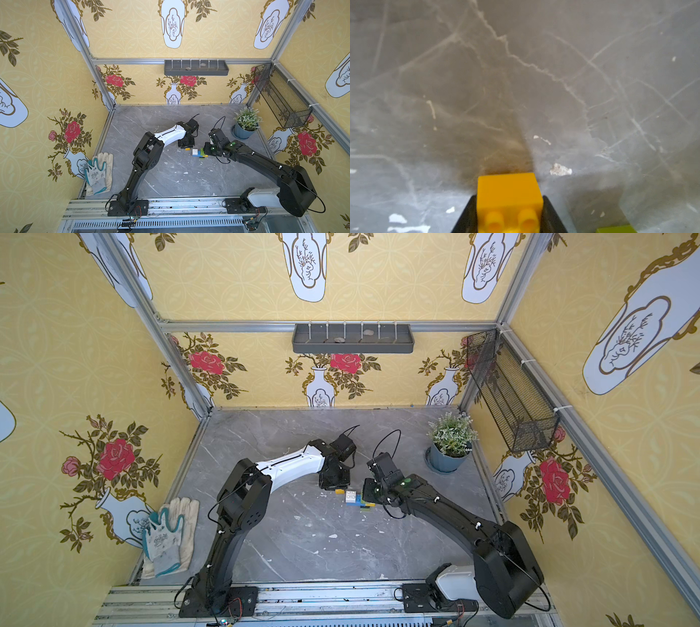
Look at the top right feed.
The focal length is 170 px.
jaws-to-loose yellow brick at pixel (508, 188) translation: 1 millimetre to the right, 13 millimetres up, 1 millimetre forward
